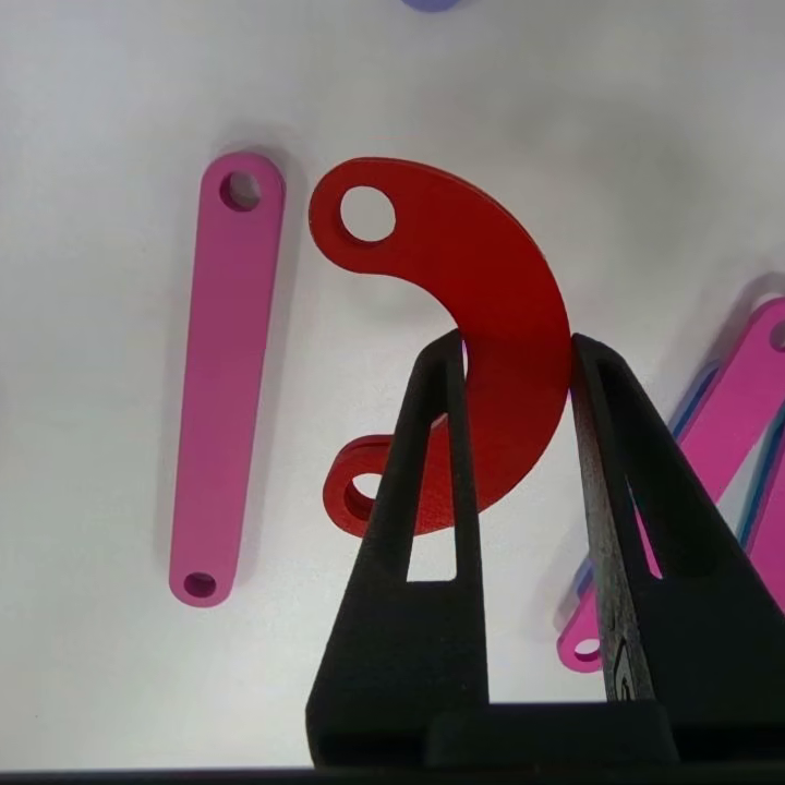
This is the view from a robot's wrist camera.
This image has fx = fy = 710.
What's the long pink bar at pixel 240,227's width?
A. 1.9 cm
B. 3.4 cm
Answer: A
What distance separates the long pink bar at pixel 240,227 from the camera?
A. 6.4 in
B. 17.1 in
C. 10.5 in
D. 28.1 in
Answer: A
